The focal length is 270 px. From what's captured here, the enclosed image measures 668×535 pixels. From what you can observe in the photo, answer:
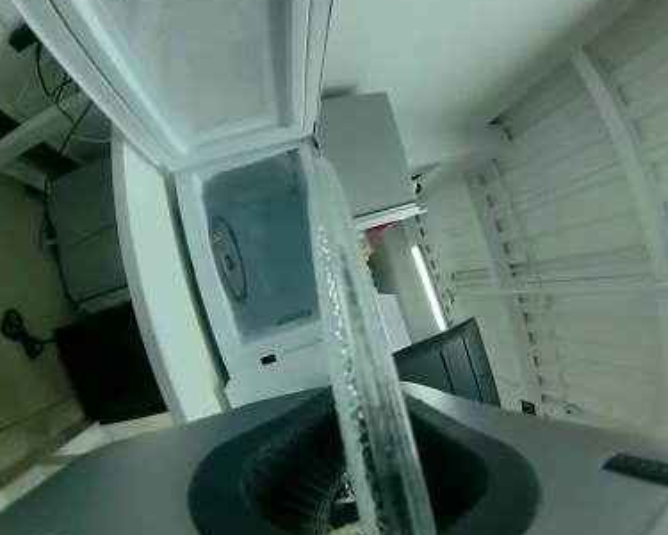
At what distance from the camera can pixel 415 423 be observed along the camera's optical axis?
0.252 ft

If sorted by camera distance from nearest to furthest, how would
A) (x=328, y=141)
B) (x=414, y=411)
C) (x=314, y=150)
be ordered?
(x=414, y=411), (x=314, y=150), (x=328, y=141)

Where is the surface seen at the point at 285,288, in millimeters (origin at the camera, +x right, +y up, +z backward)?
(-118, -50, -657)

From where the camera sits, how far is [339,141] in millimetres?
1046

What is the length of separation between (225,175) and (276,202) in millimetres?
212

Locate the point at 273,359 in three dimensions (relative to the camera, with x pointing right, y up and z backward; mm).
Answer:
(-95, -143, -407)

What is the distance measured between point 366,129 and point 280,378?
1.041 meters

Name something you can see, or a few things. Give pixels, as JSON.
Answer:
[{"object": "plate", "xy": [351, 336]}]

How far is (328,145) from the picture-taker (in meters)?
1.039

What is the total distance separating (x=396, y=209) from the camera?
111.9 centimetres

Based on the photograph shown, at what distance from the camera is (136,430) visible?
0.787m

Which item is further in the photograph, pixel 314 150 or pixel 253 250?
pixel 253 250

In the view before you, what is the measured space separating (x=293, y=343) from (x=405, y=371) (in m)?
1.002

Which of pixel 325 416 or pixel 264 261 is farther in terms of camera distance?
pixel 264 261

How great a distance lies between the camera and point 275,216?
662mm

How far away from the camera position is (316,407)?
8.5cm

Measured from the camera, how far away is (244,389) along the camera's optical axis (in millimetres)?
377
